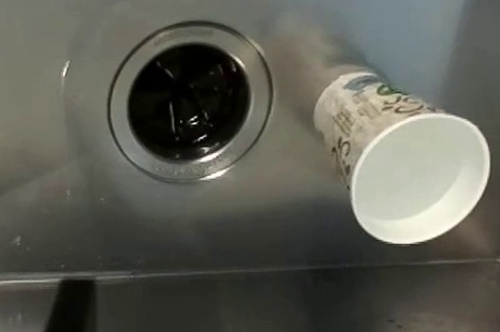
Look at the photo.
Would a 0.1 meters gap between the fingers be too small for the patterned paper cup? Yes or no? No
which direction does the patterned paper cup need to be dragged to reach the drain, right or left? Left
